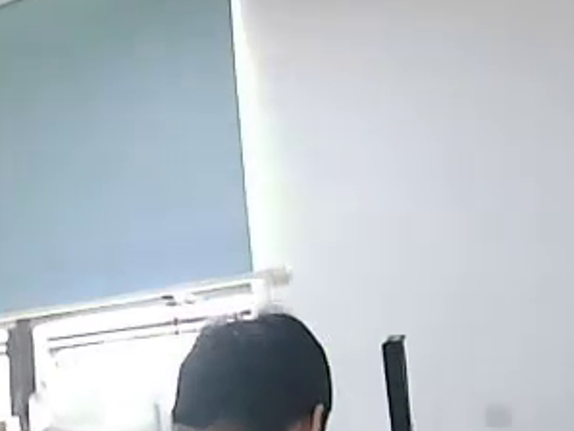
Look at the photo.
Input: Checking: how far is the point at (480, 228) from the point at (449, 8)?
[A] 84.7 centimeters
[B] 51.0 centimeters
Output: B
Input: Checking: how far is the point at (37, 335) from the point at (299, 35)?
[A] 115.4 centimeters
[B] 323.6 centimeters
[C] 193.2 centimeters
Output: A
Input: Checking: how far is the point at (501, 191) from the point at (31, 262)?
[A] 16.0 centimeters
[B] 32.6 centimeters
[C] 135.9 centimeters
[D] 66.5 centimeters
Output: C
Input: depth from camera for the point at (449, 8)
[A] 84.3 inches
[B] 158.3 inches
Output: A
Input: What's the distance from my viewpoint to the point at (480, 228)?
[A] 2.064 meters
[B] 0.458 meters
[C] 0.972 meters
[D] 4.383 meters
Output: A
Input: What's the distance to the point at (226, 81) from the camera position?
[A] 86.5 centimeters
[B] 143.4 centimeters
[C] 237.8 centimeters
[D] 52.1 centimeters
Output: C
